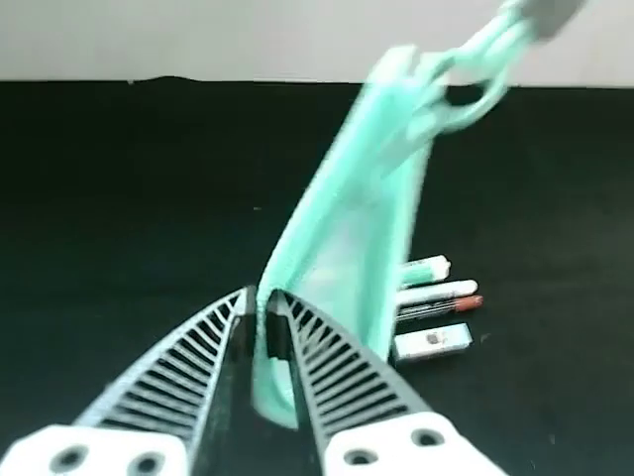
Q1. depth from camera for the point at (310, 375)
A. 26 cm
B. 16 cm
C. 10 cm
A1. C.

